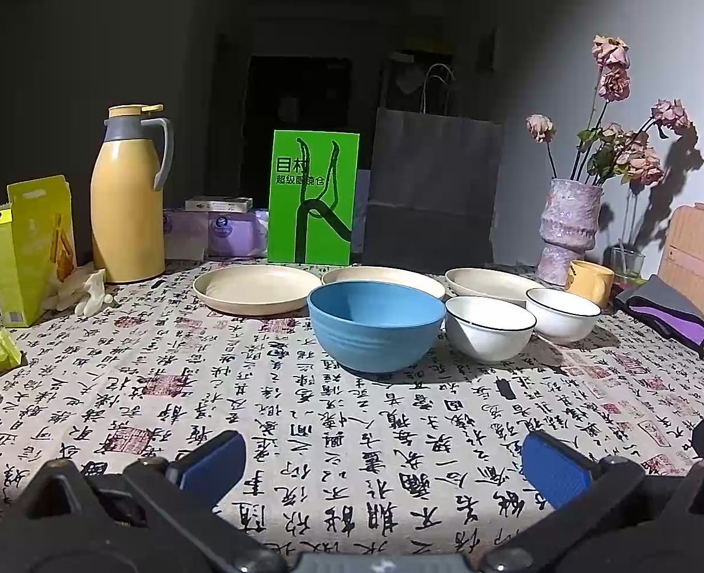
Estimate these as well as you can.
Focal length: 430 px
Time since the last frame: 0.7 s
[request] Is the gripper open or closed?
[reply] The gripper is open.
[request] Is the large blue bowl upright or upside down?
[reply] Upright
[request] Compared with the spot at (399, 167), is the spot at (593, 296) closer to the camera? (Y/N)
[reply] Y
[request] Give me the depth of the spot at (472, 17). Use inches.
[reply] 105.4 inches
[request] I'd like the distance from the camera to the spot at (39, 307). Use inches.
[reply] 21.0 inches
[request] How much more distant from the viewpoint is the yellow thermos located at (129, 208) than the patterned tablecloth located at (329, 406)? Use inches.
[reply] 11.2 inches
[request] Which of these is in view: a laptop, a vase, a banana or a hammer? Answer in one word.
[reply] Vase
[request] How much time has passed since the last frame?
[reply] 0.7 s have passed since the last frame.
